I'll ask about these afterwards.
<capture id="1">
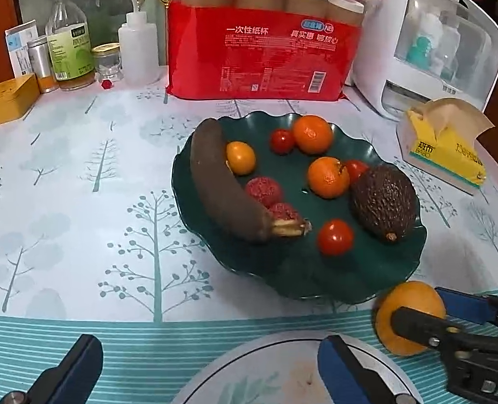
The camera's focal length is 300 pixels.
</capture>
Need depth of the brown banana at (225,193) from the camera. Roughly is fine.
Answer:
The camera sees the brown banana at (225,193) at a depth of 0.22 meters.
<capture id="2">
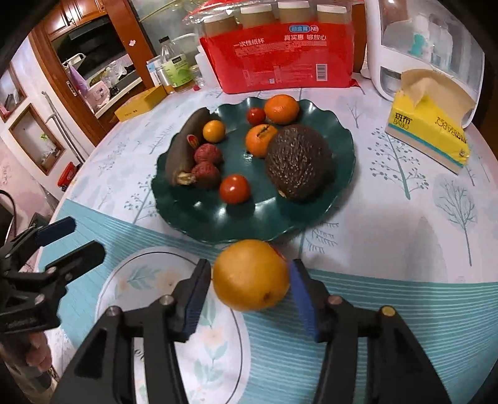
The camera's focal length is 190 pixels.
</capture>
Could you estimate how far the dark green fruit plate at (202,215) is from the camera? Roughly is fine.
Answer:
Relative to the camera, the dark green fruit plate at (202,215) sits at a depth of 0.19 meters.
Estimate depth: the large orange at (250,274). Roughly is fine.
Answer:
The large orange at (250,274) sits 0.10 meters from the camera.
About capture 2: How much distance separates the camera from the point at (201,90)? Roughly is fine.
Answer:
In camera coordinates, the point at (201,90) has a depth of 0.42 meters.
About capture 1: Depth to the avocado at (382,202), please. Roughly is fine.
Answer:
The z-distance from the camera to the avocado at (382,202) is 0.23 meters.
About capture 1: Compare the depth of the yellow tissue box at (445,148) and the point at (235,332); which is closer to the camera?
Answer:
Of the yellow tissue box at (445,148) and the point at (235,332), nearest the camera position is the point at (235,332).
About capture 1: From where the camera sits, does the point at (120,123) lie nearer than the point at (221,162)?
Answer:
no
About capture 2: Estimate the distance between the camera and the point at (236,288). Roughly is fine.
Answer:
The scene depth at the point at (236,288) is 0.10 meters.
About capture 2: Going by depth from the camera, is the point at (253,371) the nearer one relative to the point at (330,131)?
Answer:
yes
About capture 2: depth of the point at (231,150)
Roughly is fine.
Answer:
The z-distance from the camera to the point at (231,150) is 0.23 meters.
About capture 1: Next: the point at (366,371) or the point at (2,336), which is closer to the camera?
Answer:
Of the two, the point at (366,371) and the point at (2,336), the one nearest the camera is the point at (366,371).
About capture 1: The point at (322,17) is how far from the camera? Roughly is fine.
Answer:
The estimated depth of the point at (322,17) from the camera is 0.35 meters.
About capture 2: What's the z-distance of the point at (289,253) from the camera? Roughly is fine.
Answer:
The distance from the camera to the point at (289,253) is 0.16 meters.
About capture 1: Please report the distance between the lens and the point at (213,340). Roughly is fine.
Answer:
The point at (213,340) appears at a camera distance of 0.18 meters.
